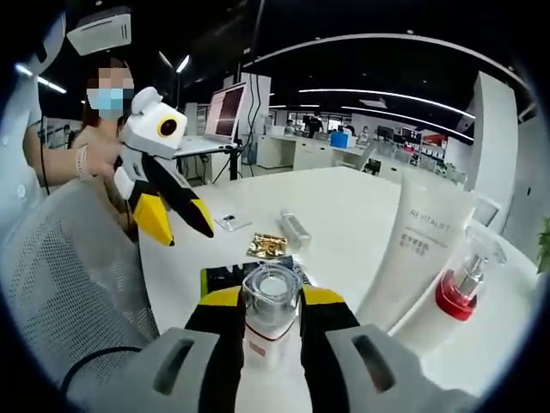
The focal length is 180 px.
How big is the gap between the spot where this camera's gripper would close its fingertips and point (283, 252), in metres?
0.17

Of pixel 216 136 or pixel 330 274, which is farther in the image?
pixel 216 136

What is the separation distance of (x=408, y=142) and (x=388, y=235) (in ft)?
15.92

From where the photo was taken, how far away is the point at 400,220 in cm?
10.2

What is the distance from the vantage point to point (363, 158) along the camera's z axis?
201.2cm

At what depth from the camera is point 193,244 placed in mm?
299

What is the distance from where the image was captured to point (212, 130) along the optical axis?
28.34 inches

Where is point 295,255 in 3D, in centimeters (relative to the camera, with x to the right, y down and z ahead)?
(3.7, 8.3, 29.4)

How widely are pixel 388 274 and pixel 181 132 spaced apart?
264 millimetres

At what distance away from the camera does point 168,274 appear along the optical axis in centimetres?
22.6

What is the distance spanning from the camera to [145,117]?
151mm

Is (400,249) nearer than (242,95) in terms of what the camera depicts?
Yes

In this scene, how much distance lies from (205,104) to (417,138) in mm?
5720

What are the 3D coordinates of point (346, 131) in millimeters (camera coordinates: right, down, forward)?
(1336, -1359, 2886)

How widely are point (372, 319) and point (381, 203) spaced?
54.2 cm

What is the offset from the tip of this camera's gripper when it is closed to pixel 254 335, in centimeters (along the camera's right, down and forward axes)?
(-2.3, 3.2, -2.8)

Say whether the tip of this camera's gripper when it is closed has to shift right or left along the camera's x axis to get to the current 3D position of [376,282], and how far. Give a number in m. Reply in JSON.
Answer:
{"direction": "right", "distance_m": 0.073}

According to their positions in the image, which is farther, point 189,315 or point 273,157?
point 273,157

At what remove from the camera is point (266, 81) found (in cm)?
382.0

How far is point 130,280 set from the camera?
0.19 meters

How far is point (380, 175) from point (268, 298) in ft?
8.01

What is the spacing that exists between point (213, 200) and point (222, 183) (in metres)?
0.15

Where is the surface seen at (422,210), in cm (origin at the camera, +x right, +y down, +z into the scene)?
(9.6, 0.3, 8.8)

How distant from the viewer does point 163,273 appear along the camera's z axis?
0.23 m

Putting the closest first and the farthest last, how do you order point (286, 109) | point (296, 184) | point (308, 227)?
point (308, 227) < point (296, 184) < point (286, 109)

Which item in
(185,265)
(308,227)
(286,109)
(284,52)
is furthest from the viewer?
(286,109)

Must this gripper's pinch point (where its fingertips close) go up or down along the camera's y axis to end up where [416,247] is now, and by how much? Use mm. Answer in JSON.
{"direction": "up", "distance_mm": 28}
